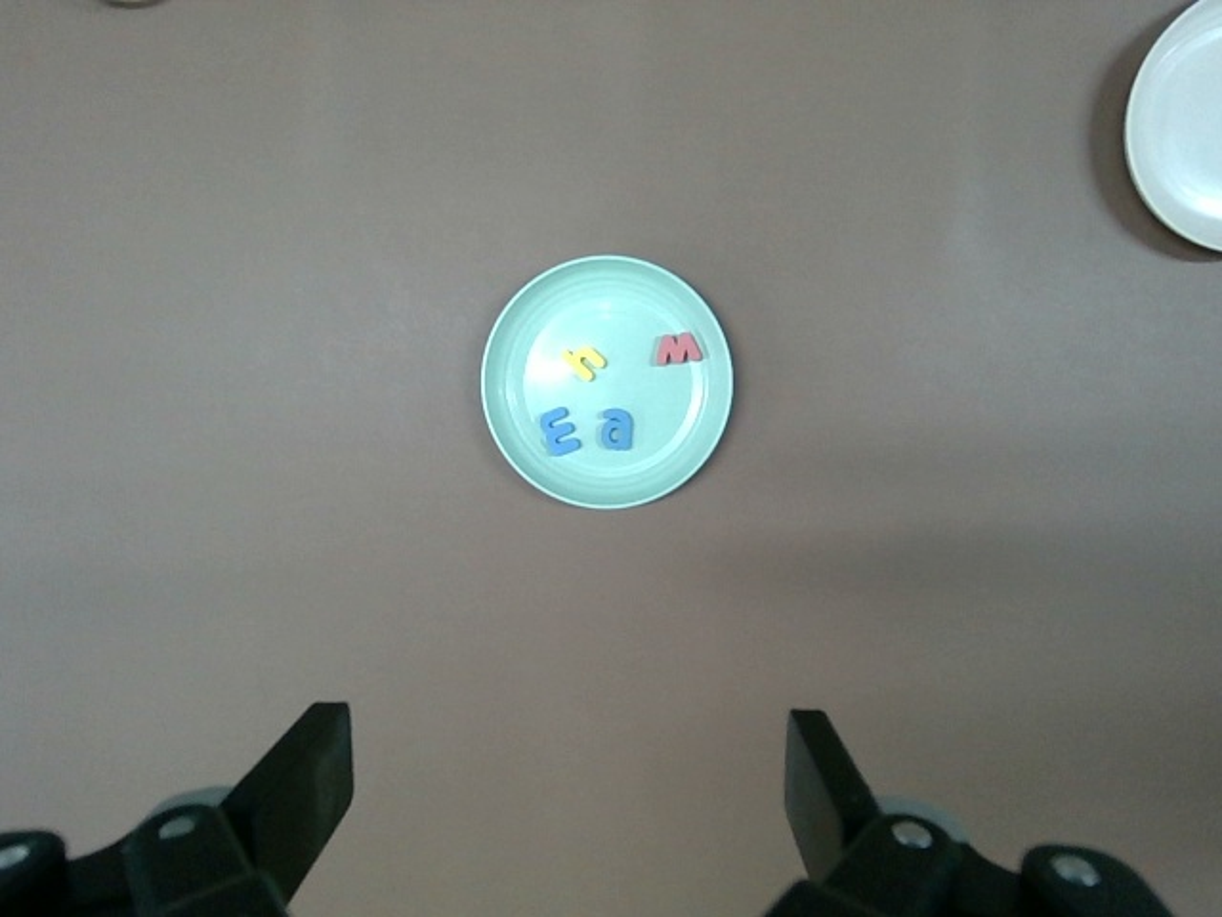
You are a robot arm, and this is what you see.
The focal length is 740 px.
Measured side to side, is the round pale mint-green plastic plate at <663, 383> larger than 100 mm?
Yes.
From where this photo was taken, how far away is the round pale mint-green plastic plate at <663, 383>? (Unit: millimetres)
605 mm.
